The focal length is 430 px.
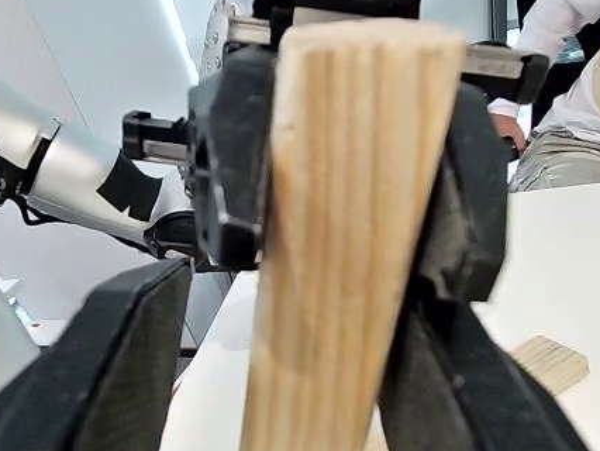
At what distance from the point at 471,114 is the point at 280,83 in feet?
0.118

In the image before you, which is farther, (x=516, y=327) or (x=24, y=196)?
(x=516, y=327)

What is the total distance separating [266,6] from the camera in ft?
0.494

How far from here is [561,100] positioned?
967 millimetres

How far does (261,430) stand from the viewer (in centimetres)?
7.9

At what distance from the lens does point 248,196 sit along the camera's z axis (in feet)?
0.202

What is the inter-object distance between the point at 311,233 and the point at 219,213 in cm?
1.5

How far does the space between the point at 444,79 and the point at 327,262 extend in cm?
3.2

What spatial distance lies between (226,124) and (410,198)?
32 mm

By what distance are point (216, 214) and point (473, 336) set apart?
43mm

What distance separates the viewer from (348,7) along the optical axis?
0.490 ft

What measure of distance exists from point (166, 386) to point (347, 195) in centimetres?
5.4

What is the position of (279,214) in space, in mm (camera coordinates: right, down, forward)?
(-3, -2, 66)

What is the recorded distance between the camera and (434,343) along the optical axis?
0.065m

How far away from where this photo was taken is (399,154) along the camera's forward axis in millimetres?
64

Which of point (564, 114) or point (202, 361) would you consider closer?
point (202, 361)

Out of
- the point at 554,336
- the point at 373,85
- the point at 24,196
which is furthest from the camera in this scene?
the point at 554,336

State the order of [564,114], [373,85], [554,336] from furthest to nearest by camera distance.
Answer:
[564,114] → [554,336] → [373,85]

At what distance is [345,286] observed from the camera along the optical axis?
6.8 cm

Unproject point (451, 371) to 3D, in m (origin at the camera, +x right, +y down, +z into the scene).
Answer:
(0.021, 0.021, 0.061)

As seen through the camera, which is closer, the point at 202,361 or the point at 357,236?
the point at 357,236

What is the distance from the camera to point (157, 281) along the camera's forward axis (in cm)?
7.9

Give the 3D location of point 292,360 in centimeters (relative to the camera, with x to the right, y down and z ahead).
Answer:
(-0.1, 2.3, 7.3)
